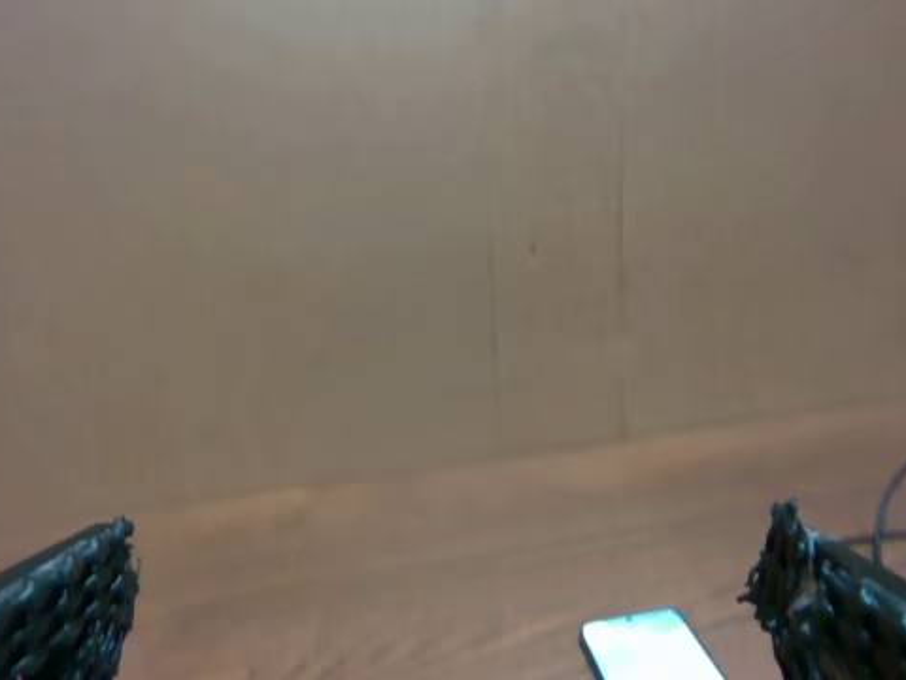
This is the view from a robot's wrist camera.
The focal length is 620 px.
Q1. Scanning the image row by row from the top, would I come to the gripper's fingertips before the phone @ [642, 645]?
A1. Yes.

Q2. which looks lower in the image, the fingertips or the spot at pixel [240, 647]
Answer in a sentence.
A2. The spot at pixel [240, 647] is lower in the image.

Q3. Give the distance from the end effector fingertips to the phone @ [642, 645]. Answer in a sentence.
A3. The gap from the gripper tips to the phone @ [642, 645] is around 39.5 centimetres.

